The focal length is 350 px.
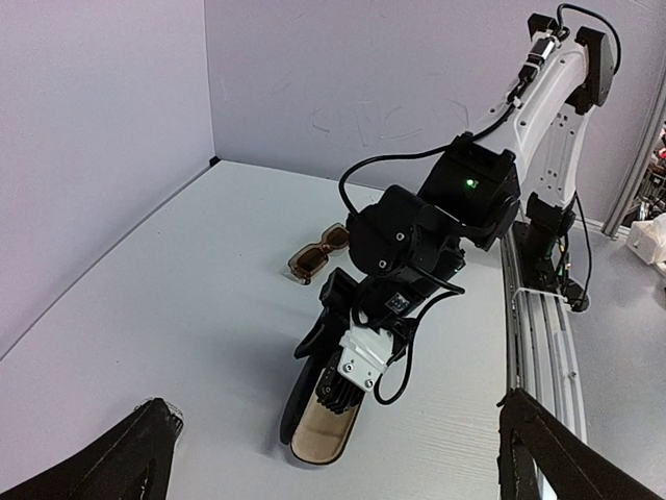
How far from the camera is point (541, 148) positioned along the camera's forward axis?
472 mm

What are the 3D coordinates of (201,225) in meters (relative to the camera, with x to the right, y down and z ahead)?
(-0.240, -0.036, 0.671)

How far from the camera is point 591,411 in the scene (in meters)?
0.350

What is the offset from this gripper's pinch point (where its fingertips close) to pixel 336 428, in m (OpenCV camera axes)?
(0.015, 0.151, 0.264)

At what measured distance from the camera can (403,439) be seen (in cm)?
35.8

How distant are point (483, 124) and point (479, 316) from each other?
322mm

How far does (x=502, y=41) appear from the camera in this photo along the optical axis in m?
0.562

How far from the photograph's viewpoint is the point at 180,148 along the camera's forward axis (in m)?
0.788

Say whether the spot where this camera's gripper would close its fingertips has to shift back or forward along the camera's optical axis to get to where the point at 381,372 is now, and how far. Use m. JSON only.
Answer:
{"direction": "forward", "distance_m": 0.201}

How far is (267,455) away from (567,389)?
40.2cm

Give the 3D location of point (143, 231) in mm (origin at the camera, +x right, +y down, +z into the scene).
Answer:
(-360, -24, 649)

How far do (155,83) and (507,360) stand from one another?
822 mm

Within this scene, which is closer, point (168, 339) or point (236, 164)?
point (168, 339)

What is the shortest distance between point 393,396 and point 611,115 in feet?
2.369

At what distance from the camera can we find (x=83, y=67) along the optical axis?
456 millimetres

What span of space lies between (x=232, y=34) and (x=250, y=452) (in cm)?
83.5

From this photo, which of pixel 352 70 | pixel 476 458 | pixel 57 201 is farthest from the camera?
pixel 352 70

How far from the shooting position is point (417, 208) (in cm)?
25.9

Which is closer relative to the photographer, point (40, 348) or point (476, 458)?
point (476, 458)

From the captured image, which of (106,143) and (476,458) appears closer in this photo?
(476,458)

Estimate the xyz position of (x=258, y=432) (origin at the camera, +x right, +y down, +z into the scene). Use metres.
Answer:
(-0.074, 0.215, 0.361)

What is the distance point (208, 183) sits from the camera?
80.5 centimetres

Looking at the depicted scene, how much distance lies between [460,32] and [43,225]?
0.840 metres

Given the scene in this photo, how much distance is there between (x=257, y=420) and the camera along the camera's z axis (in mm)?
374

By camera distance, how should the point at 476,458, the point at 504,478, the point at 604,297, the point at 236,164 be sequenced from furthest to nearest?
the point at 236,164 → the point at 604,297 → the point at 476,458 → the point at 504,478

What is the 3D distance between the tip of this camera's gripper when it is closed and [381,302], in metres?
0.240

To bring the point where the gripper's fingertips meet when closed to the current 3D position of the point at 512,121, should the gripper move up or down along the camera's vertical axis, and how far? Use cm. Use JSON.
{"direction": "up", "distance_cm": 16.1}
